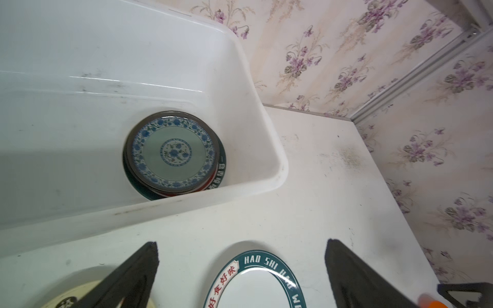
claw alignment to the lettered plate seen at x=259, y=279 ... Right by 2.6 centimeters / down by 22.1 centimeters.
